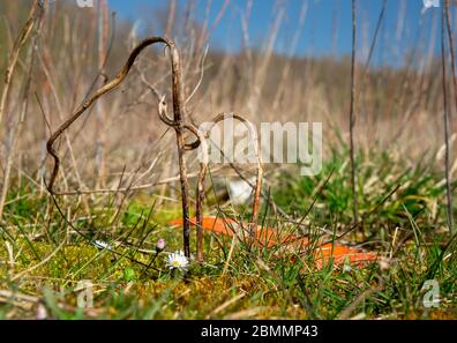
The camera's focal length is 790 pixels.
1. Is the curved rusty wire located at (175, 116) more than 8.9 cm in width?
yes
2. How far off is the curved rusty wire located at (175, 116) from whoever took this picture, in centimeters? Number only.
83.8
